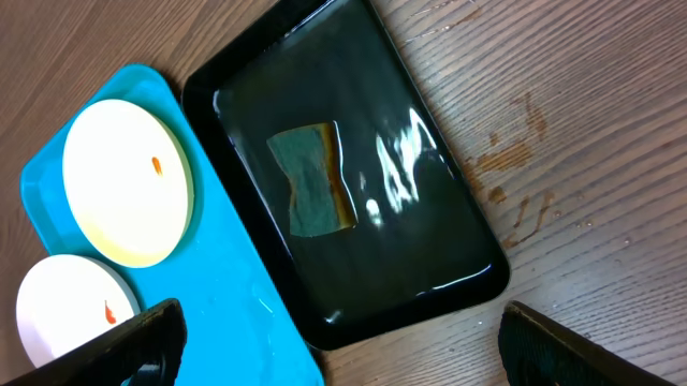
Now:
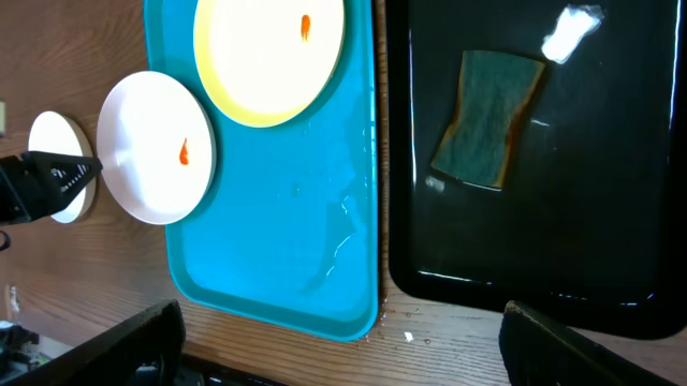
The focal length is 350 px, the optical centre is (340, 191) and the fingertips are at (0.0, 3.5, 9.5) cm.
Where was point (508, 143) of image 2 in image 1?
[335, 190]
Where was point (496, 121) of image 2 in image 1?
[316, 180]
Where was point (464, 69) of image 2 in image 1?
[274, 152]
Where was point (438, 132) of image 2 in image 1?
[282, 207]
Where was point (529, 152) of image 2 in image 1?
[350, 189]
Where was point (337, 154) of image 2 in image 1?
[228, 256]
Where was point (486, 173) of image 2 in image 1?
[328, 222]
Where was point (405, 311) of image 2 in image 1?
[346, 362]
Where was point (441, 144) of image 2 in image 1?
[289, 214]
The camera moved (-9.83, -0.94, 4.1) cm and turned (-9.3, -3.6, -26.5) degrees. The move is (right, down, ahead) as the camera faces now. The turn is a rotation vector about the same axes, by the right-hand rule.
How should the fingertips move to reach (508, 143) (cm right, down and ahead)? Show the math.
Match in image 1: (335, 190)
Lens distortion: small
Without the rotation = (335, 190) rotated by (9.3, 3.6, 26.5) degrees = (370, 138)
Parallax in x = 370 - 508 = -138 px
Pixels from centre = 370 - 340 = 30 px
Depth = (focal length × move right - pixels from centre × move ahead) / parallax = (350 × (-9.83) - 30 × 4.1) / (-138) = (-3440.5 - 123) / (-138) = -3563.5 / (-138) = 25.8 cm
Right of the camera = (x - centre x) × depth / focal length = (508 - 340) × 25.8 / 350 = 12.4 cm
Down from the camera = (y - centre y) × depth / focal length = (143 - 191) × 25.8 / 350 = -3.5 cm
From the fingertips = (right, down, depth) - fingertips = (12.4, -3.5, 25.8) - (0.0, 3.5, 9.5) = (12.4, -7.0, 16.3) cm
Is that point where the fingertips would close? no
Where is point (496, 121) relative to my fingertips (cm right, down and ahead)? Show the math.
Match in image 1: (316, 180)
Lens distortion: small
Without the rotation = (316, 180) rotated by (9.3, 3.6, 26.5) degrees = (358, 120)
Parallax in x = 358 - 496 = -138 px
Pixels from centre = 358 - 340 = 18 px
Depth = (focal length × move right - pixels from centre × move ahead) / parallax = (350 × (-9.83) - 18 × 4.1) / (-138) = (-3440.5 - 73.8) / (-138) = -3514.3 / (-138) = 25.5 cm
Right of the camera = (x - centre x) × depth / focal length = (496 - 340) × 25.5 / 350 = 11.4 cm
Down from the camera = (y - centre y) × depth / focal length = (121 - 191) × 25.5 / 350 = -5.1 cm
From the fingertips = (right, down, depth) - fingertips = (11.4, -5.1, 25.5) - (0.0, 3.5, 9.5) = (11.4, -8.6, 16.0) cm
Is that point where the fingertips would close? no
